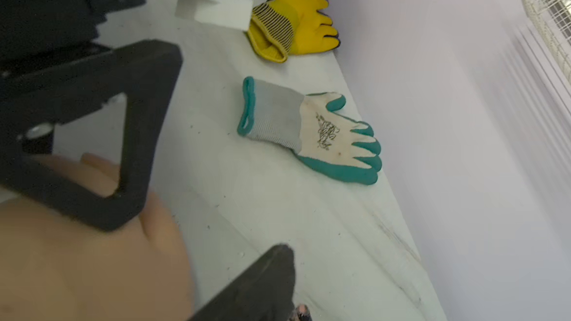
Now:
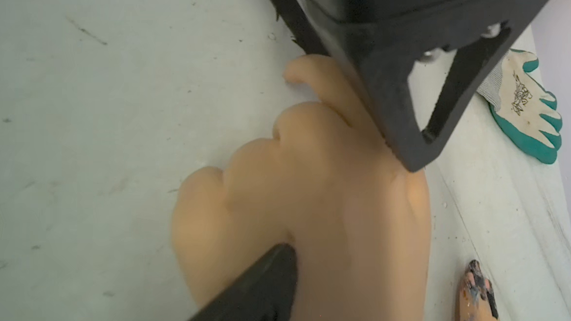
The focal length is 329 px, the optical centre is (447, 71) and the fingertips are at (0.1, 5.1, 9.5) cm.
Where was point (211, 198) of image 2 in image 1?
out of view
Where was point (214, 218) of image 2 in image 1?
out of view
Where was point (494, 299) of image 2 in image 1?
[311, 320]
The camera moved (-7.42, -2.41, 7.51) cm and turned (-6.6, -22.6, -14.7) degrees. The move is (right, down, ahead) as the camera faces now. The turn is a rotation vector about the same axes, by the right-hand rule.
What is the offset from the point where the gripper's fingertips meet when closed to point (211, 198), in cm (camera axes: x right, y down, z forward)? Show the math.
Same point in image 1: out of view, so can't triangulate
Estimated depth ≈ 11.8 cm
Right of the camera ≈ -8.5 cm
Down from the camera ≈ 4.2 cm
From the fingertips = (right, down, depth) − fingertips = (-8.5, 4.2, 11.8) − (0.1, 5.1, 9.5) = (-8.6, -0.9, 2.3) cm
Would closing now pinch that exact spot? no
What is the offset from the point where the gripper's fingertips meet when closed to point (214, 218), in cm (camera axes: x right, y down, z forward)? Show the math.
Same point in image 1: out of view, so can't triangulate
Estimated depth ≈ 11.4 cm
Right of the camera ≈ -8.1 cm
Down from the camera ≈ 4.8 cm
From the fingertips = (right, down, depth) − fingertips = (-8.1, 4.8, 11.4) − (0.1, 5.1, 9.5) = (-8.2, -0.3, 1.9) cm
Would closing now pinch that exact spot? no
